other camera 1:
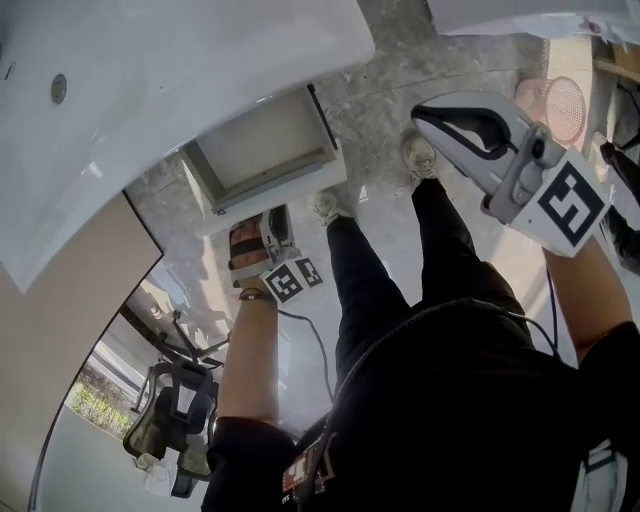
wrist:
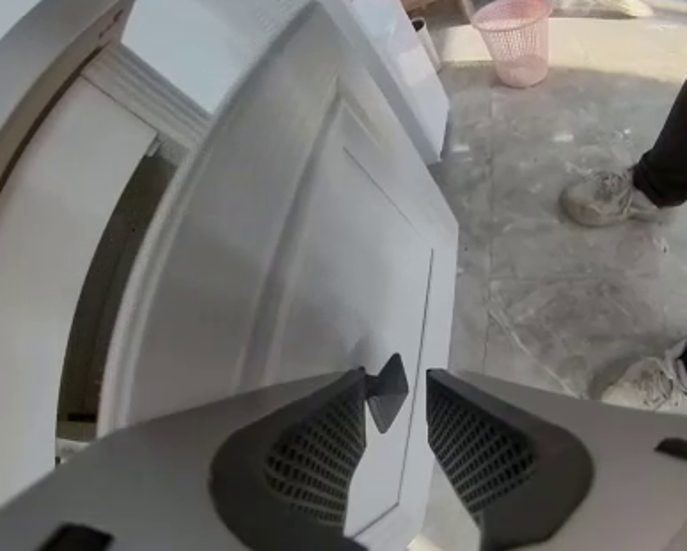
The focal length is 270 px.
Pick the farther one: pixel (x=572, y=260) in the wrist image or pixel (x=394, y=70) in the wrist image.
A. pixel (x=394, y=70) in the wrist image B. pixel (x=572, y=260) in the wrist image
A
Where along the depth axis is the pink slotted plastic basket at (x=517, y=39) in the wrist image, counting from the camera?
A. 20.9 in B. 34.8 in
A
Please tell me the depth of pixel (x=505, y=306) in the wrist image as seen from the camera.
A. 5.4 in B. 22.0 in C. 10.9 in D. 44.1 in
B
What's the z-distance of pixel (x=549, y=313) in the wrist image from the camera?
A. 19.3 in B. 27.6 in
A
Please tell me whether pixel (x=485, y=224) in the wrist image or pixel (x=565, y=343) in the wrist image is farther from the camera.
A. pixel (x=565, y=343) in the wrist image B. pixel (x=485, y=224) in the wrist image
B
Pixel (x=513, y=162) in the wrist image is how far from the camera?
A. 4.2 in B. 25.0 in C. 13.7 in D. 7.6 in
B
